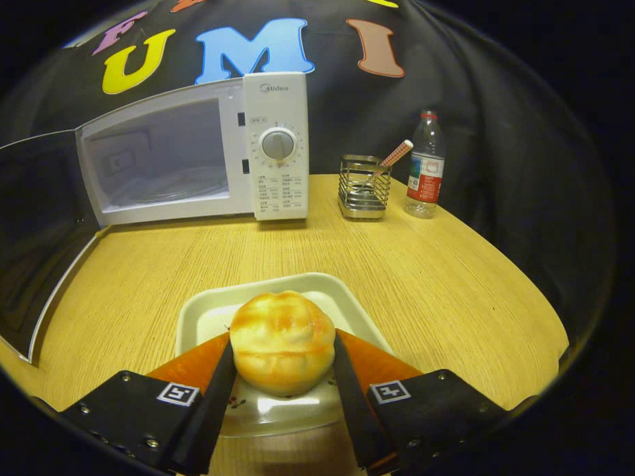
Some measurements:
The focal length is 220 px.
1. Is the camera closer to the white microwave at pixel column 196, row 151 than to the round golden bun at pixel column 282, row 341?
no
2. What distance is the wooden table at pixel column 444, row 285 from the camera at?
approximately 0.22 m
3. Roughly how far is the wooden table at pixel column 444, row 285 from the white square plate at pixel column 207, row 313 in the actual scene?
approximately 0.24 m
